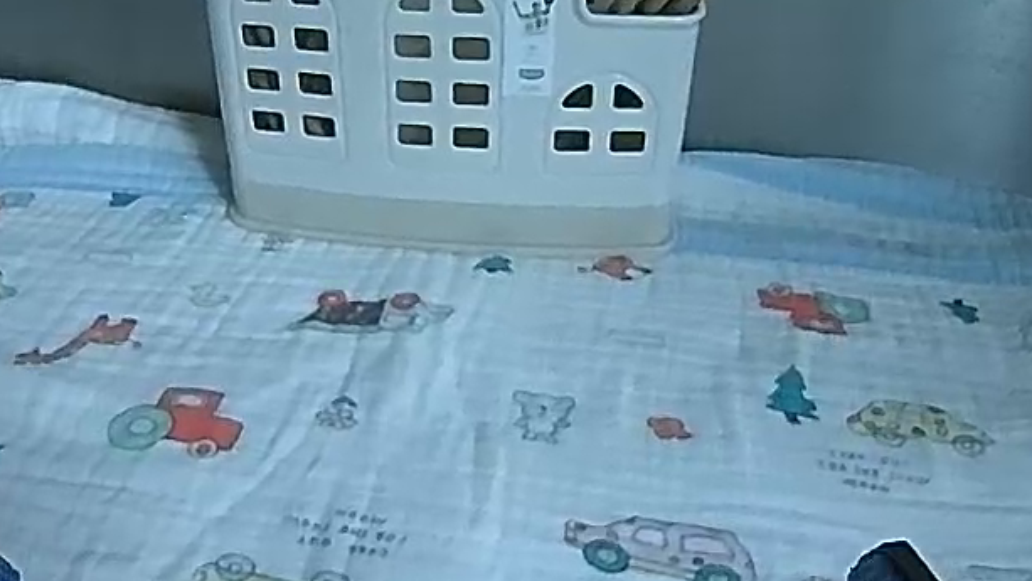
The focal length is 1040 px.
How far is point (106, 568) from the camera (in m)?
0.28
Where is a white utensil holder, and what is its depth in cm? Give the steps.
Location: (425, 83)
Edges: (216, 67), (692, 67)
Span in the image = 692 - 216 = 476 px
Actual span ≈ 18.7 cm
Distance from the camera = focal length * actual span / span in the image = 1040 * 18.7 / 476 = 40.9 cm
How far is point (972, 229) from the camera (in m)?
0.44
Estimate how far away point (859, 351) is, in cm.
36.5
